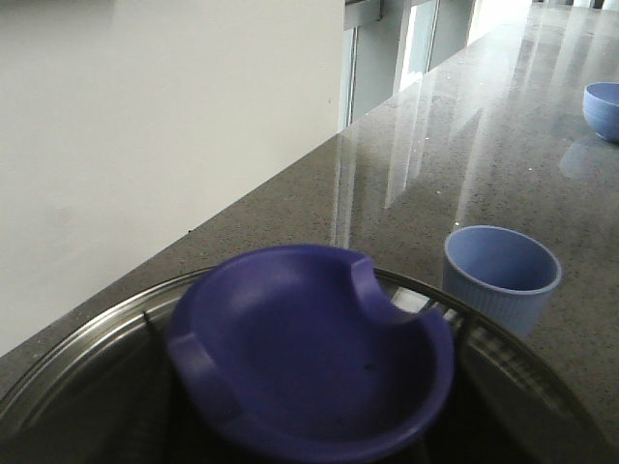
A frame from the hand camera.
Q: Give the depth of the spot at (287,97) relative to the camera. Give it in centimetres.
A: ~66.1 centimetres.
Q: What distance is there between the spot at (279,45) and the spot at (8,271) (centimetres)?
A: ~39.8 centimetres.
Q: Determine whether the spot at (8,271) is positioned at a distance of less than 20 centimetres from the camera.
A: No.
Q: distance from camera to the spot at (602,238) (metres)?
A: ~0.584 metres.
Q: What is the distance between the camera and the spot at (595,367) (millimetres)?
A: ~415 millimetres.
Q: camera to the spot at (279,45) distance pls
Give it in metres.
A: ~0.606 metres.
